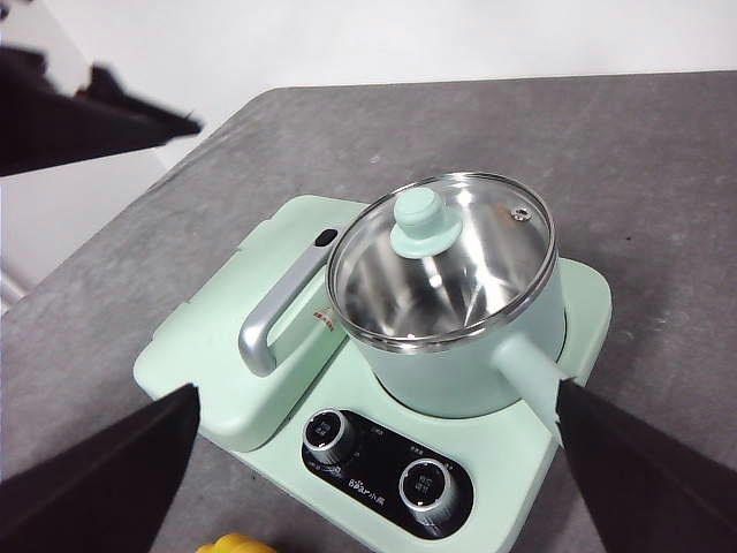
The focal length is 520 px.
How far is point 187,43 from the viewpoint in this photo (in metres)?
1.124

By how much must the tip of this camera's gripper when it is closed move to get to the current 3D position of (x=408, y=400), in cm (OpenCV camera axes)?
(2.0, 5.9, 24.2)

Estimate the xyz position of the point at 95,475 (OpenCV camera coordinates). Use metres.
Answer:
(-0.046, 0.032, 0.084)

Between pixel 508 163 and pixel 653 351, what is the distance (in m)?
0.304

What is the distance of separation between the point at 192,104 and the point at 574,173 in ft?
3.361

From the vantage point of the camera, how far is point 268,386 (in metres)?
0.391

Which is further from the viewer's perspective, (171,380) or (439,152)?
(439,152)

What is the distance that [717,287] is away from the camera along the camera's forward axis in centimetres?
42.1

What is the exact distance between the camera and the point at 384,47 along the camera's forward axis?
33.75 inches

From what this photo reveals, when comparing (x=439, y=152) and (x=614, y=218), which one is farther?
(x=439, y=152)

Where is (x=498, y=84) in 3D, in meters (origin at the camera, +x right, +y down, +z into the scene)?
(0.177, -0.280, 0.767)

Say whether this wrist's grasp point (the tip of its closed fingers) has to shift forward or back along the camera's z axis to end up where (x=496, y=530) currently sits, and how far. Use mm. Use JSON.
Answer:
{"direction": "forward", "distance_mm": 178}

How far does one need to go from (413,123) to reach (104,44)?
0.984 meters

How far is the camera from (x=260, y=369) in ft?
1.290

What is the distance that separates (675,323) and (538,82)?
0.445 m

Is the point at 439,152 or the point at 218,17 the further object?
the point at 218,17

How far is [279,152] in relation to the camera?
0.857m

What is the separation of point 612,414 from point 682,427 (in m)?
0.314

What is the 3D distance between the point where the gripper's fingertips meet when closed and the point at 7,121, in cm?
21.0

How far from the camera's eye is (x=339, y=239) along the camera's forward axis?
38.7cm

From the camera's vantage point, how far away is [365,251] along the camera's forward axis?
1.246 ft

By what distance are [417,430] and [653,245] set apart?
280 millimetres

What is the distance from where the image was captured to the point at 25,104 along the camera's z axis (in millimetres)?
222

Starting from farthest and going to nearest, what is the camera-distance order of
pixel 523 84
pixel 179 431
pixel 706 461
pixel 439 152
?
pixel 523 84, pixel 439 152, pixel 179 431, pixel 706 461

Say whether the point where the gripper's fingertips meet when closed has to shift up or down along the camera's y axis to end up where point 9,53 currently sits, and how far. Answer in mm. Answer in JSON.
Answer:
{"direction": "up", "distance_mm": 125}

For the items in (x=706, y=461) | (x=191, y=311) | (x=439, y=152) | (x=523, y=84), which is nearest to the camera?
(x=706, y=461)

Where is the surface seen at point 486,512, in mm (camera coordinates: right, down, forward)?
(65, 141, 310)
